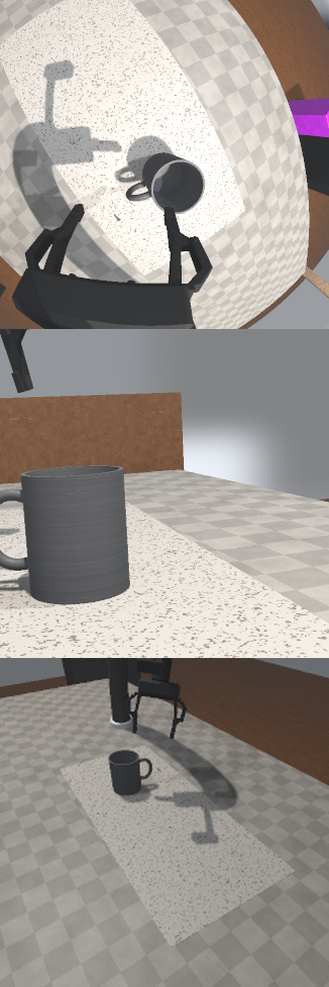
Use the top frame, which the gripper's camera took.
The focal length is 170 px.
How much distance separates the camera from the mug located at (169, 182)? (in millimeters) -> 337 millimeters
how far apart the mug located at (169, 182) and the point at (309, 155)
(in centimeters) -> 144.2 centimeters
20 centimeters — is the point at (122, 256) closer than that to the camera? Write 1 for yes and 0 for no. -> 0
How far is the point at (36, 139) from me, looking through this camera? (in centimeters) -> 26.3 centimeters
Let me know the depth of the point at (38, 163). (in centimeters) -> 27.1 centimeters
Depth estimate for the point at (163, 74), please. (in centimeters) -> 30.3 centimeters
